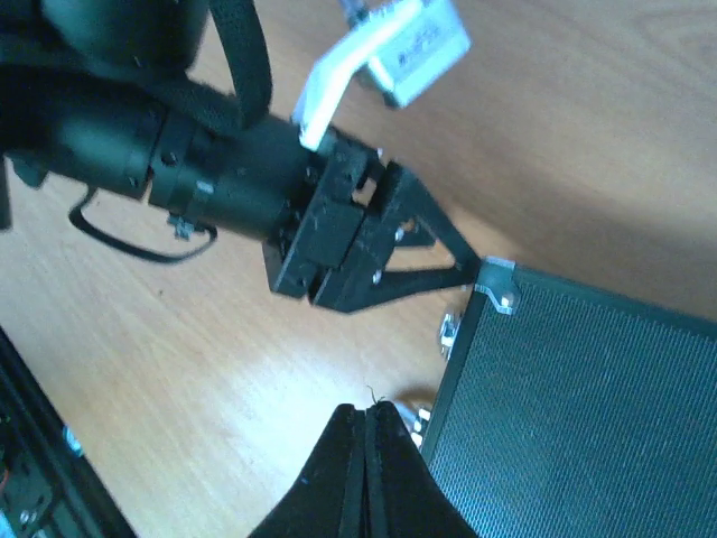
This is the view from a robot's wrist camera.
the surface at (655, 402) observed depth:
173 millimeters
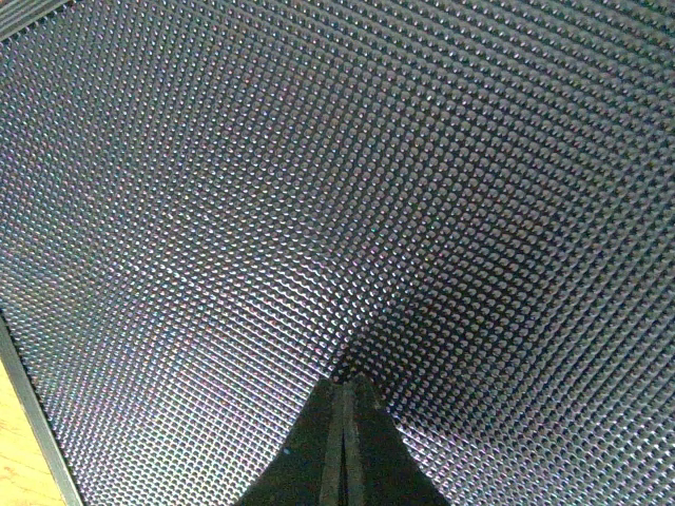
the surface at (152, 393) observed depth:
124 millimeters
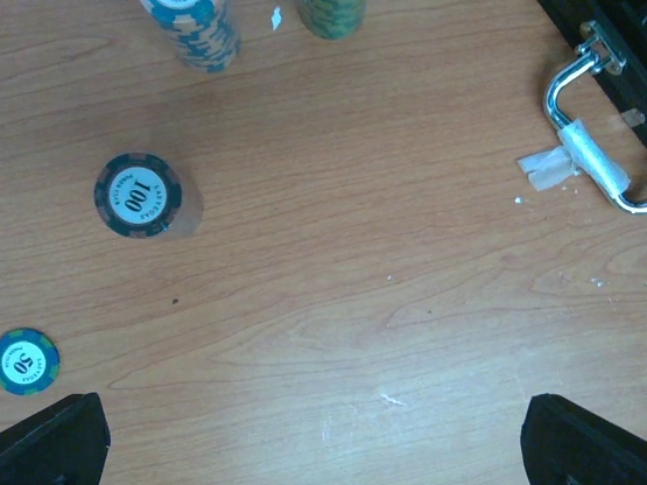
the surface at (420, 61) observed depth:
282 millimeters
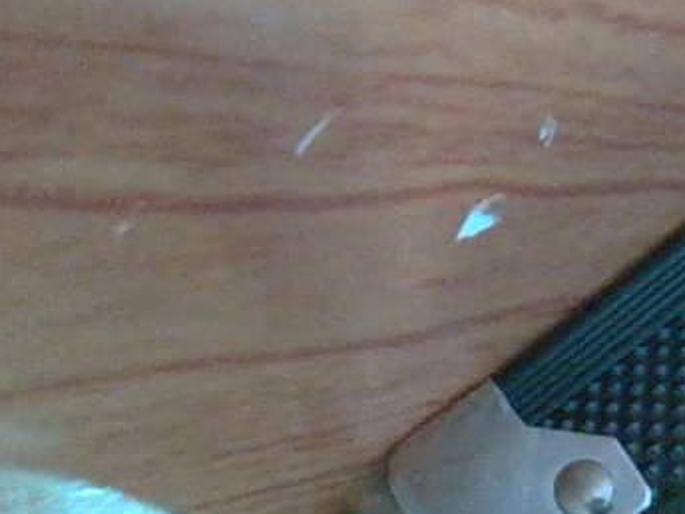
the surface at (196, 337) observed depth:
60 millimeters
